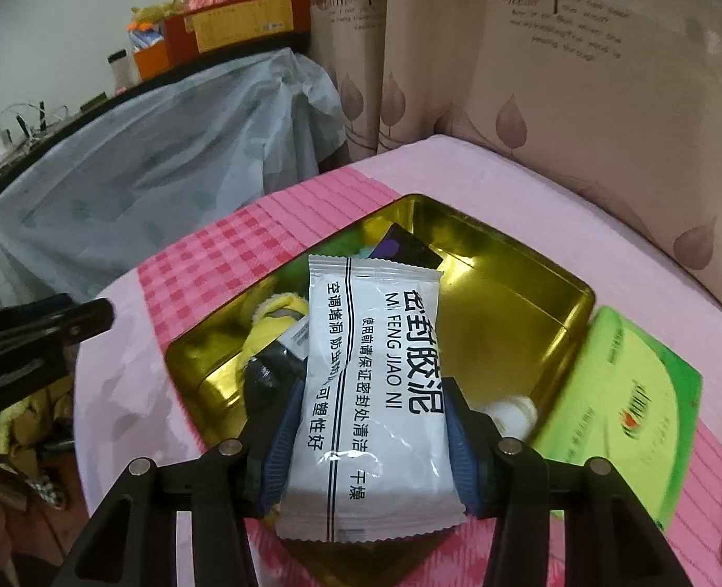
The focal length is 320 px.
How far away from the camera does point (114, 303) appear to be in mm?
276

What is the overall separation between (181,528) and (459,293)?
0.27 m

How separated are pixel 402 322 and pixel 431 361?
0.02 meters

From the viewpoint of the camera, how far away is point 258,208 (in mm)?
368

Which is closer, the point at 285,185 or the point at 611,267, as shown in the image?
the point at 611,267

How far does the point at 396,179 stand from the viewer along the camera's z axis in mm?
401

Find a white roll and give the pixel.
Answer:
(513, 411)

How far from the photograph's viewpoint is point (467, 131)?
48.9cm

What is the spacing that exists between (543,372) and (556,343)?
0.098 feet

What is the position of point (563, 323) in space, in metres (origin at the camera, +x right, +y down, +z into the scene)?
(0.165, 0.024, 0.225)

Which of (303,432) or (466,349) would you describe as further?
(466,349)

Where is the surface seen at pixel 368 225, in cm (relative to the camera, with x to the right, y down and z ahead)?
(0.6, -5.8, 26.9)

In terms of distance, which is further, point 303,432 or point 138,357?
point 138,357

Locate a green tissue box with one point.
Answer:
(627, 408)

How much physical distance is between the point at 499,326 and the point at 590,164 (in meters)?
0.31

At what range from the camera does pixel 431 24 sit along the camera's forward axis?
370 mm

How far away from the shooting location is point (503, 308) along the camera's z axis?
24.7 cm

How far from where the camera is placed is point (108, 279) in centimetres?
62.4

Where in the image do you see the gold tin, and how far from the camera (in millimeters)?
(544, 273), 227 millimeters

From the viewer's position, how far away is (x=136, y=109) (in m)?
0.48
